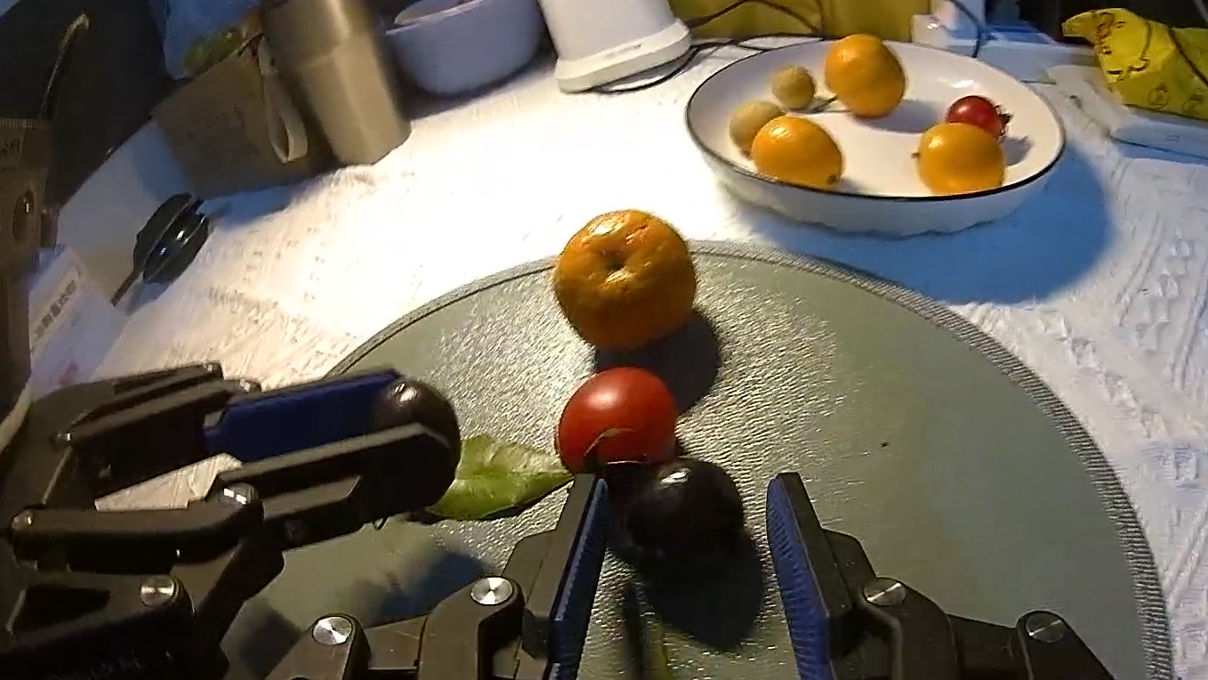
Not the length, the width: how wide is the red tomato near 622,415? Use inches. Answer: 1.2 inches.
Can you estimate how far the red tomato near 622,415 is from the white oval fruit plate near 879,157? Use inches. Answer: 6.9 inches.
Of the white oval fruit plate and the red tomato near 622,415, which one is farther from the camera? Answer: The white oval fruit plate.
